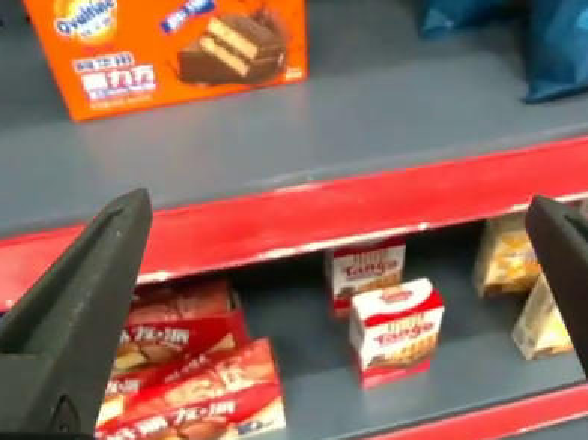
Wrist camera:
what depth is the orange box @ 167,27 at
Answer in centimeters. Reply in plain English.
The distance between the lens and the orange box @ 167,27 is 33.5 cm.
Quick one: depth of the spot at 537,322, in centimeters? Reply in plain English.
Relative to the camera, the spot at 537,322 sits at a depth of 60.6 cm.
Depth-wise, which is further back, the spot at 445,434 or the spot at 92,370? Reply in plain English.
For the spot at 445,434 versus the spot at 92,370, the deeper object is the spot at 445,434.
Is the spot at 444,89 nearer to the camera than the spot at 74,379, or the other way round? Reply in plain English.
Of the spot at 74,379 and the spot at 444,89, nearest the camera position is the spot at 74,379.
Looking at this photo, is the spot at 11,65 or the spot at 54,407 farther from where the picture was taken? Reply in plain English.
Of the spot at 11,65 and the spot at 54,407, the one farther from the camera is the spot at 11,65.
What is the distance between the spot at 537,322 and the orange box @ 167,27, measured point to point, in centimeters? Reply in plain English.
The spot at 537,322 and the orange box @ 167,27 are 54.0 cm apart.
